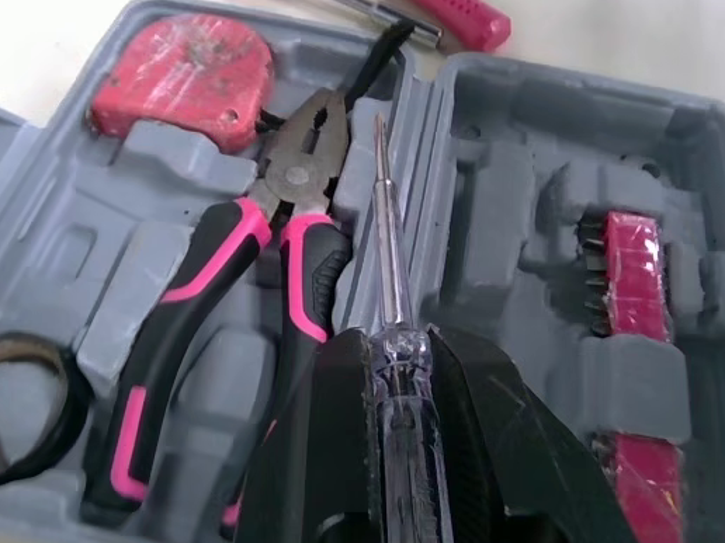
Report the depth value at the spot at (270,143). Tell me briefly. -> It's 19.3 cm away.
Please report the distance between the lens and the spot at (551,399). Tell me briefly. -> Depth: 16.3 cm.
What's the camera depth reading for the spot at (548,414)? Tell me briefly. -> Around 7.0 cm.
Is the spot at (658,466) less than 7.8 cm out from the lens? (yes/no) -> no
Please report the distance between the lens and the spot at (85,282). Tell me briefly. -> Close to 17.1 cm.
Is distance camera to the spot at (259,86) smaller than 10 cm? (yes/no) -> no
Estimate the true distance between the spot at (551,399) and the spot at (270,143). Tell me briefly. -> Estimated: 12.4 cm.
